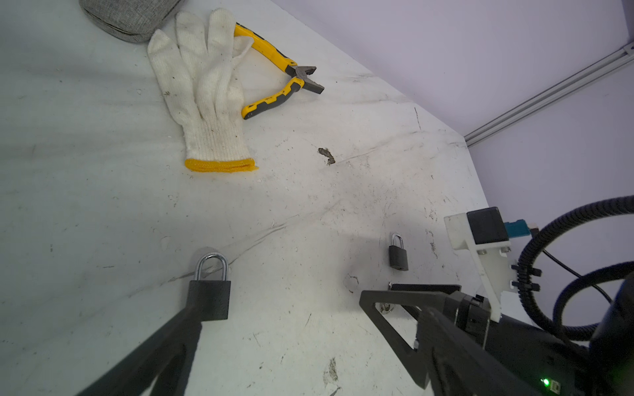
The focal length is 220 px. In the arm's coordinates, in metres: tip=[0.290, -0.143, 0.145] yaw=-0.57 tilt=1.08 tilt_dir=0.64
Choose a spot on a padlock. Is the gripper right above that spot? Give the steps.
Padlock: pixel (397, 252)
Spot straight below the gripper: (226, 326)
Gap right in the image ≈ 0.225 m
Gap up in the image ≈ 0.086 m
Image right, in the arm's axes = (cos(yaw), sin(yaw)) = (cos(-0.57), sin(-0.57)) = (0.842, -0.540)
Image up, in the arm's axes = (-sin(yaw), cos(yaw)) = (0.540, 0.842)
Move = gap right * image right + gap up * image up = 0.225 * (0.842, -0.540) + 0.086 * (0.540, 0.842) = (0.236, -0.049) m
Target = tip + move = (0.290, -0.143) + (0.236, -0.049) = (0.526, -0.192) m
Distance to move = sqrt(0.236^2 + (-0.049)^2) = 0.241 m
Lined up (within 0.02 m)? 0.241 >= 0.02, so no
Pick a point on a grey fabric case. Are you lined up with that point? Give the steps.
Grey fabric case: pixel (130, 19)
Spot straight below the gripper: (226, 326)
Gap right in the image ≈ -0.138 m
Gap up in the image ≈ 0.235 m
Image right, in the arm's axes = (cos(yaw), sin(yaw)) = (cos(-0.57), sin(-0.57)) = (0.842, -0.540)
Image up, in the arm's axes = (-sin(yaw), cos(yaw)) = (0.540, 0.842)
Move = gap right * image right + gap up * image up = -0.138 * (0.842, -0.540) + 0.235 * (0.540, 0.842) = (0.011, 0.272) m
Target = tip + move = (0.290, -0.143) + (0.011, 0.272) = (0.301, 0.129) m
Distance to move = sqrt(0.011^2 + 0.272^2) = 0.272 m
Lined up (within 0.02 m)? 0.272 >= 0.02, so no
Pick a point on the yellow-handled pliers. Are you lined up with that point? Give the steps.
Yellow-handled pliers: pixel (300, 81)
Spot straight below the gripper: (226, 326)
Gap right in the image ≈ 0.049 m
Gap up in the image ≈ 0.298 m
Image right, in the arm's axes = (cos(yaw), sin(yaw)) = (cos(-0.57), sin(-0.57)) = (0.842, -0.540)
Image up, in the arm's axes = (-sin(yaw), cos(yaw)) = (0.540, 0.842)
Move = gap right * image right + gap up * image up = 0.049 * (0.842, -0.540) + 0.298 * (0.540, 0.842) = (0.202, 0.224) m
Target = tip + move = (0.290, -0.143) + (0.202, 0.224) = (0.492, 0.081) m
Distance to move = sqrt(0.202^2 + 0.224^2) = 0.302 m
Lined up (within 0.02 m)? 0.302 >= 0.02, so no
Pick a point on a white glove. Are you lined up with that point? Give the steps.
White glove: pixel (199, 83)
Spot straight below the gripper: (226, 326)
Gap right in the image ≈ -0.071 m
Gap up in the image ≈ 0.213 m
Image right, in the arm's axes = (cos(yaw), sin(yaw)) = (cos(-0.57), sin(-0.57)) = (0.842, -0.540)
Image up, in the arm's axes = (-sin(yaw), cos(yaw)) = (0.540, 0.842)
Move = gap right * image right + gap up * image up = -0.071 * (0.842, -0.540) + 0.213 * (0.540, 0.842) = (0.055, 0.218) m
Target = tip + move = (0.290, -0.143) + (0.055, 0.218) = (0.345, 0.075) m
Distance to move = sqrt(0.055^2 + 0.218^2) = 0.225 m
Lined up (within 0.02 m)? 0.225 >= 0.02, so no
